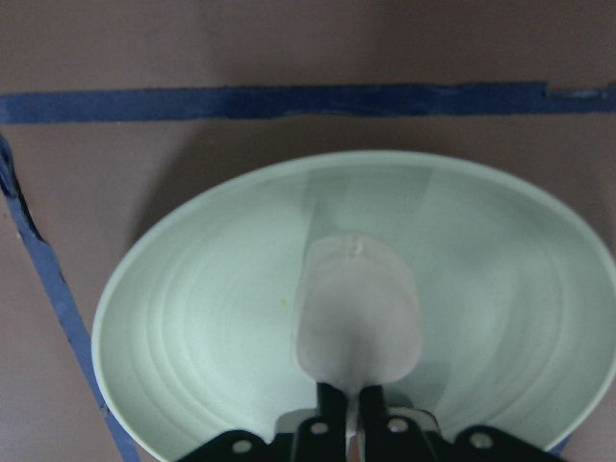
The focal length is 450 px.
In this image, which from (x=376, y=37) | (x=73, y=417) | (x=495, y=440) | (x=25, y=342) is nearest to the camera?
(x=495, y=440)

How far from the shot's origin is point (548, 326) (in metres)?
0.180

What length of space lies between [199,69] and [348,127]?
4.8 cm

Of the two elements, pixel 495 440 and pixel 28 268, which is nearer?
pixel 495 440

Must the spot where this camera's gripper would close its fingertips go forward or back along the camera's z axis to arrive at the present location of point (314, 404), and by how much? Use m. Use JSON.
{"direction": "forward", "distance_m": 0.054}

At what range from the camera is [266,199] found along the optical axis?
0.147 m

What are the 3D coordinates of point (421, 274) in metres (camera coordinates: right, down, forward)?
(0.043, 0.016, 0.172)

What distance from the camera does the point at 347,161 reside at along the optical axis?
0.120 metres

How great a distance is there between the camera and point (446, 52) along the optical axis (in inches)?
5.06

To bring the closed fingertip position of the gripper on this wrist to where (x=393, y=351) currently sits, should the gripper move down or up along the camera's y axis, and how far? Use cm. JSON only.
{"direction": "up", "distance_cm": 2.0}

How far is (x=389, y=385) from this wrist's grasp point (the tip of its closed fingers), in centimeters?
5.6

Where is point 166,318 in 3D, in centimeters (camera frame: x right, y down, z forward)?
(-5.7, 3.4, 17.6)

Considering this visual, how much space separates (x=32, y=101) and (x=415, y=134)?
4.70 inches

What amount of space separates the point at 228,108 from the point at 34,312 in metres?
0.127

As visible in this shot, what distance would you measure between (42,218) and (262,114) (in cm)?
9.1

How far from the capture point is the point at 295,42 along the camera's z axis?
5.00 inches

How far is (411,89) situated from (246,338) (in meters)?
0.119

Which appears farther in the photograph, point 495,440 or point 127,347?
point 127,347

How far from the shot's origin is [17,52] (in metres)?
0.128

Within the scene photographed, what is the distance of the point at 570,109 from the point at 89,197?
161mm

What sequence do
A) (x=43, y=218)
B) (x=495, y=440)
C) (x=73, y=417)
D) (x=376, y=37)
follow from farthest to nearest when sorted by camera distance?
1. (x=73, y=417)
2. (x=43, y=218)
3. (x=376, y=37)
4. (x=495, y=440)

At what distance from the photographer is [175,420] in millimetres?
201

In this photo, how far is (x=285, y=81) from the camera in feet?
0.436

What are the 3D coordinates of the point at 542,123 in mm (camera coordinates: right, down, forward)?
(74, -35, 141)

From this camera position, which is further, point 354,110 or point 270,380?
point 270,380

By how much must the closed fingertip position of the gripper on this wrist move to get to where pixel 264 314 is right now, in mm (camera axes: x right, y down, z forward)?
(-31, -24, 23)

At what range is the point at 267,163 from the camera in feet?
0.486
